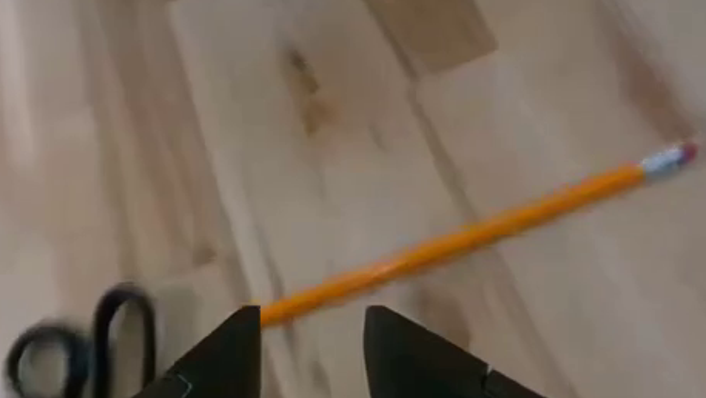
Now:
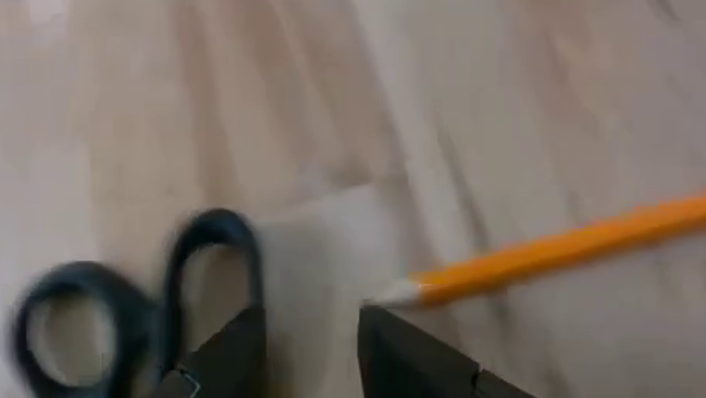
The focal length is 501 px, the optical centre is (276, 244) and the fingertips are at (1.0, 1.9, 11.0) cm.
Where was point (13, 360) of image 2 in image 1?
[9, 385]
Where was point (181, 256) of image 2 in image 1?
[108, 315]
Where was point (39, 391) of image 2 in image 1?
out of view
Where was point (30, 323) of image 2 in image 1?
[17, 360]
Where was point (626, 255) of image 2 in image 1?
[358, 296]
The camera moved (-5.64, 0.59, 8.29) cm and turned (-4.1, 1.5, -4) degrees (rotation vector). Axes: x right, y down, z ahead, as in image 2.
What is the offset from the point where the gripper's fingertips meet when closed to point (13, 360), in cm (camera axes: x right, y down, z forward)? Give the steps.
Same point in image 1: (9, 385)
Lens distortion: small
With the camera's turn undone = (9, 385) rotated by (4.1, -1.5, 4) degrees = (-12, 330)
Parallax in y = 330 − 360 = -30 px
Pixels from centre = 330 − 244 = 86 px
Depth = (focal length × move down − pixels from centre × move ahead) ÷ parallax = (501 × 0.59 − 86 × 8.29) ÷ (-30) = (295.59 − 712.94) ÷ (-30) = -417.35 ÷ (-30) = 13.9 cm
Right of the camera = (x − centre x) × depth ÷ focal length = (13 − 276) × 13.9 ÷ 501 = -7.3 cm
Down from the camera = (y − centre y) × depth ÷ focal length = (360 − 244) × 13.9 ÷ 501 = 3.2 cm
From the fingertips = (right, down, depth) − fingertips = (-7.3, 3.2, 13.9) − (1.0, 1.9, 11.0) = (-8.3, 1.3, 2.9) cm
Between the fingers? no
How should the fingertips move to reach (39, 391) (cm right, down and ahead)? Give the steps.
Same point in image 1: out of view, so can't triangulate
Depth ≈ 13.1 cm
Right of the camera = (x − centre x) × depth ÷ focal length = (39 − 276) × 13.1 ÷ 501 = -6.2 cm
Down from the camera = (y − centre y) × depth ÷ focal length = (391 − 244) × 13.1 ÷ 501 = 3.8 cm
From the fingertips = (right, down, depth) − fingertips = (-6.2, 3.8, 13.1) − (1.0, 1.9, 11.0) = (-7.2, 1.9, 2.1) cm
Between the fingers? no
